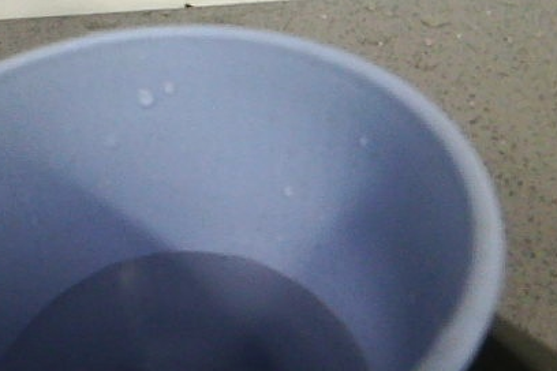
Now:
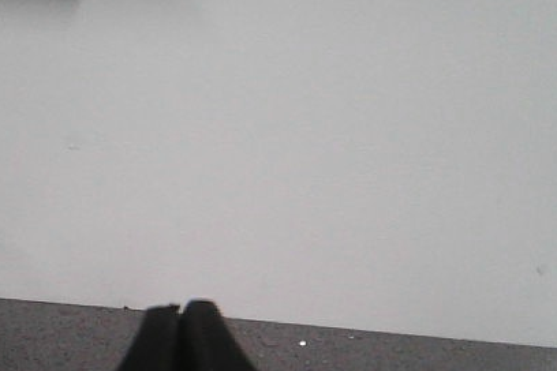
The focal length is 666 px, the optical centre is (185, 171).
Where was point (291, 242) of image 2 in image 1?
out of view
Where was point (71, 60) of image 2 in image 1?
out of view
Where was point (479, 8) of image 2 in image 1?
out of view
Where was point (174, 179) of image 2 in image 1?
out of view
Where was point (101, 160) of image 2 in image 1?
out of view
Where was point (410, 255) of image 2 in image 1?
out of view
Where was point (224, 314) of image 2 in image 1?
out of view
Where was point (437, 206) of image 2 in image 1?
out of view
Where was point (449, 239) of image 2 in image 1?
out of view
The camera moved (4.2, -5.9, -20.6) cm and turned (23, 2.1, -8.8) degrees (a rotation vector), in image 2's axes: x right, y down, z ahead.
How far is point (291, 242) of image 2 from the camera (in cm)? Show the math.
Match in image 1: out of view, so can't triangulate
Estimated depth ≈ 57.1 cm
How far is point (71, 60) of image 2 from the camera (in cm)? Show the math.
Match in image 1: out of view, so can't triangulate
Estimated depth ≈ 52.7 cm
